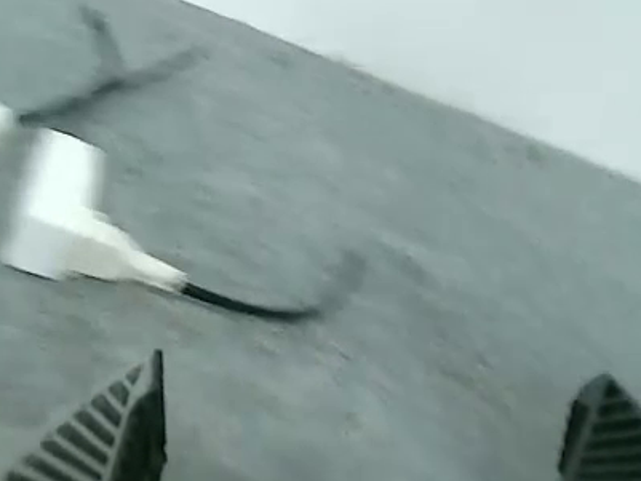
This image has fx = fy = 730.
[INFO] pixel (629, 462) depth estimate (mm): 99
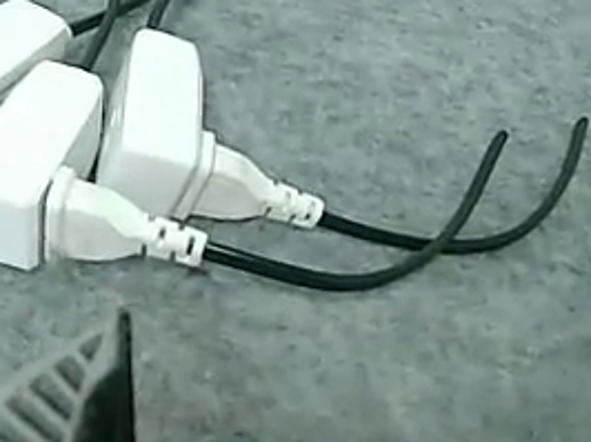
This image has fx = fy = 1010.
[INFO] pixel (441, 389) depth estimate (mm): 215
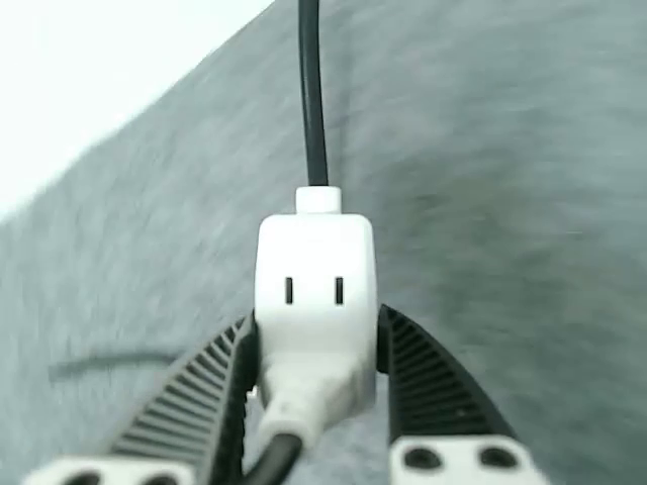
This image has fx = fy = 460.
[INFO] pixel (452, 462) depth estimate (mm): 73
